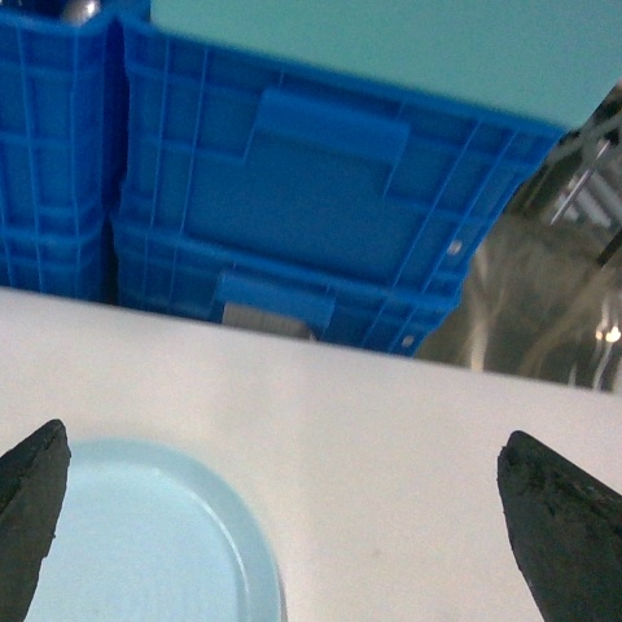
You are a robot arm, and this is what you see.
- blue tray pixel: (143, 544)
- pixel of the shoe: Not in the image
